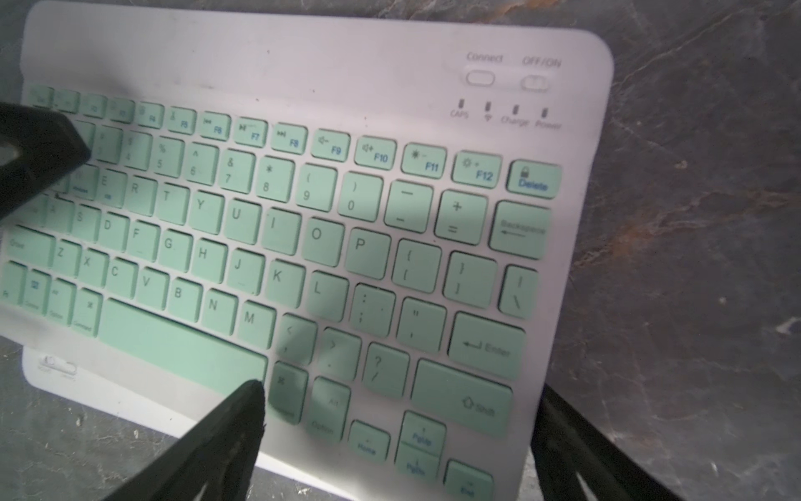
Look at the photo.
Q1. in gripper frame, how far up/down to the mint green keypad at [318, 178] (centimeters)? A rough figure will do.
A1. up by 6cm

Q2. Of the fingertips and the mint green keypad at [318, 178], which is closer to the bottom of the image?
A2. the fingertips

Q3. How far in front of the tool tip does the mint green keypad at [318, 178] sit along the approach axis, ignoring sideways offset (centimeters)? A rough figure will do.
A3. 4cm

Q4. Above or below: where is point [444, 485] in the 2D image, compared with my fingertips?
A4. below

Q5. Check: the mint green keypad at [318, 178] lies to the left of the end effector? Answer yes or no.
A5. yes

